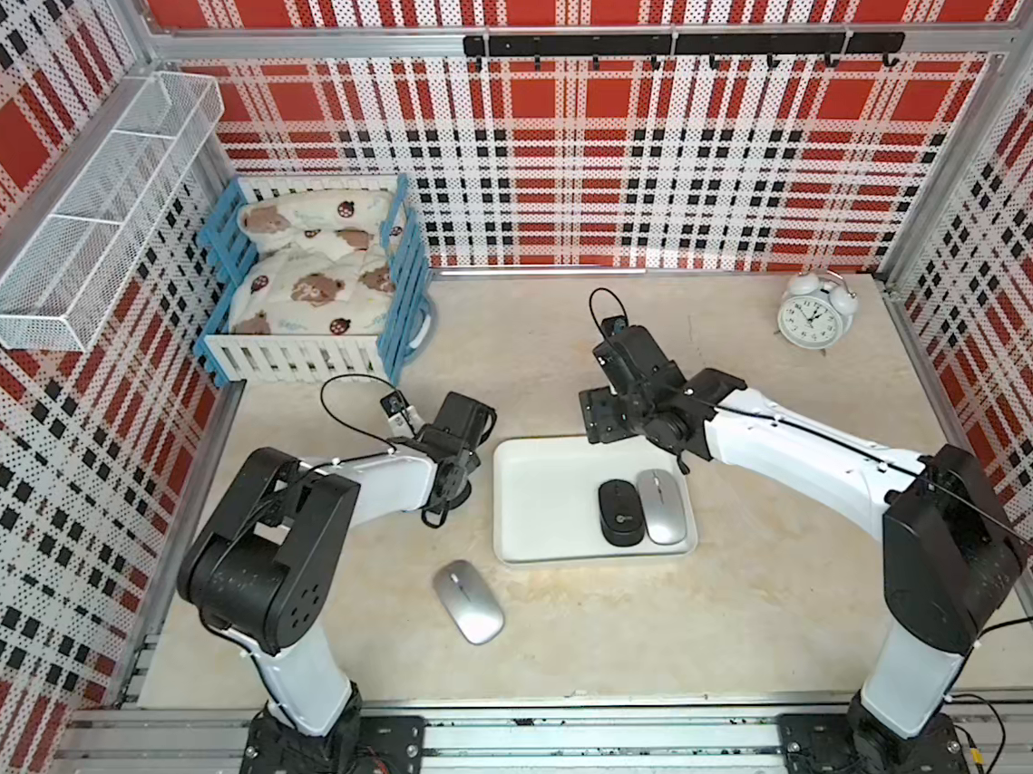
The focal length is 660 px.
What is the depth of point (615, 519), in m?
0.900
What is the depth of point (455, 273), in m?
1.301
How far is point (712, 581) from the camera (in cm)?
88.5
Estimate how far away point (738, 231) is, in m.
1.225
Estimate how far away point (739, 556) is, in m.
0.901
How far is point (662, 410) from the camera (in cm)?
65.0
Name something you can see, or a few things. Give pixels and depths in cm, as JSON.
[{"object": "blue white toy crib", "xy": [304, 277], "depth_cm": 109.1}, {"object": "bear print pillow", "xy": [354, 220], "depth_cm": 109.5}, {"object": "bear print blanket", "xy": [280, 290], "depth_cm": 108.8}, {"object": "white twin-bell alarm clock", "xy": [816, 313], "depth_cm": 106.5}]
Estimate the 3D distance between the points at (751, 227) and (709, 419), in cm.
70.3
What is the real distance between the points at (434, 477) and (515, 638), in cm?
27.9
